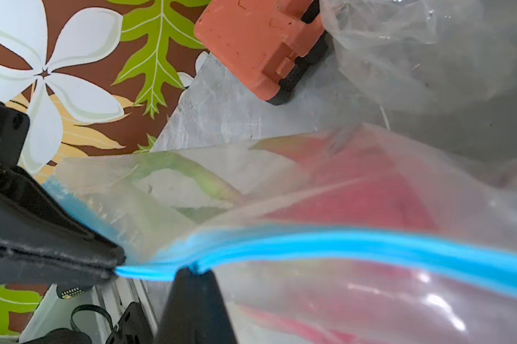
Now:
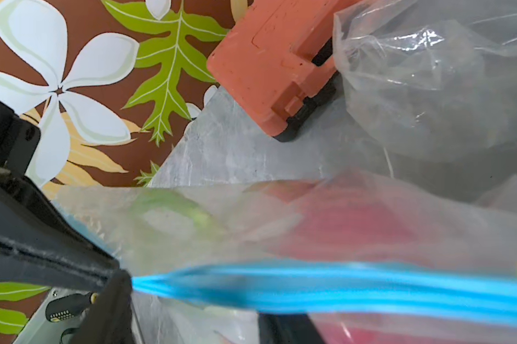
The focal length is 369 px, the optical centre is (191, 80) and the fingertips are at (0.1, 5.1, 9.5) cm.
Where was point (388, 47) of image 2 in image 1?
[378, 0]
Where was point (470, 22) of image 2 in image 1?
out of view
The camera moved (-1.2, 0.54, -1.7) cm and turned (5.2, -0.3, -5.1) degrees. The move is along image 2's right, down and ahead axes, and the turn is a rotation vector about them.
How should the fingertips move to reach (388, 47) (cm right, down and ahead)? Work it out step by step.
In image 1: (378, 0)
Lens distortion: small
Without the rotation = (378, 0) rotated by (-5.2, 0.3, 5.1) degrees = (383, 51)
Parallax in x = 383 - 388 = -5 px, too small to triangulate
Depth: about 24.4 cm
Right of the camera: about 13.0 cm
Down from the camera: about -2.0 cm
Offset = (right, down, depth) - fingertips = (13.0, -2.0, 24.4) - (0.1, 5.1, 9.5) = (12.9, -7.1, 14.9) cm
Between the fingers? no
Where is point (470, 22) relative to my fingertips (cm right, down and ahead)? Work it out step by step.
In image 1: out of view, so can't triangulate
Depth: about 22.7 cm
Right of the camera: about 17.2 cm
Down from the camera: about -3.4 cm
Offset = (right, down, depth) - fingertips = (17.2, -3.4, 22.7) - (0.1, 5.1, 9.5) = (17.1, -8.5, 13.2) cm
Between the fingers? no
